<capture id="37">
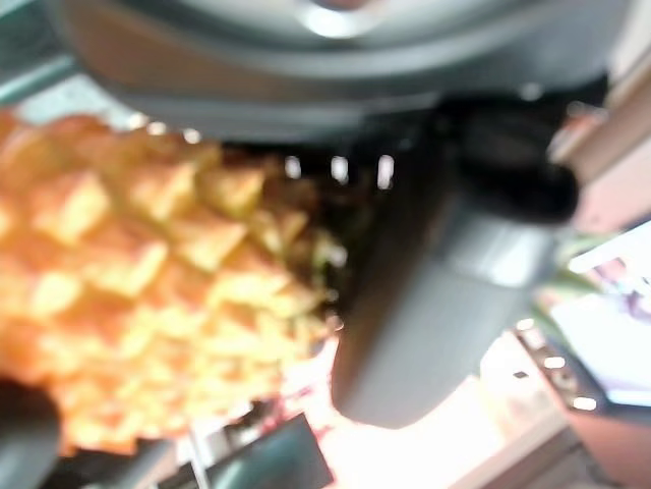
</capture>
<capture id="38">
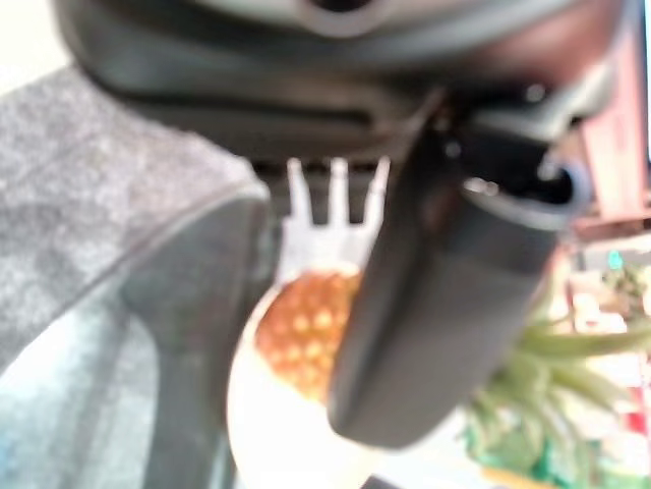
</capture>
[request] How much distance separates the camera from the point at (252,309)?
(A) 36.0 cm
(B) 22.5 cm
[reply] (B)
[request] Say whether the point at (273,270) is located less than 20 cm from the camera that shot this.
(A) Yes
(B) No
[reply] (B)
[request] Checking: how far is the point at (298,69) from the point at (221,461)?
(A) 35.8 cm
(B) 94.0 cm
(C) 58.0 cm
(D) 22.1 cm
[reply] (D)
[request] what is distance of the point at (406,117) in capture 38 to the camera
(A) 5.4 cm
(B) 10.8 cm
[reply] (A)
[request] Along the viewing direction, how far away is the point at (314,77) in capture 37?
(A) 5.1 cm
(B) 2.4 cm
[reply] (A)
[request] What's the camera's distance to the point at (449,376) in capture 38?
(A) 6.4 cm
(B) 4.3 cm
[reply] (A)
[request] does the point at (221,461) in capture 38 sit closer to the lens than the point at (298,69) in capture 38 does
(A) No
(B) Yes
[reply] (A)
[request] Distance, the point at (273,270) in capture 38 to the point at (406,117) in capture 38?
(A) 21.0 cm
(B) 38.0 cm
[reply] (A)
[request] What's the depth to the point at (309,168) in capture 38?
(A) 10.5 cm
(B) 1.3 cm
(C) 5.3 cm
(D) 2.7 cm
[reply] (A)
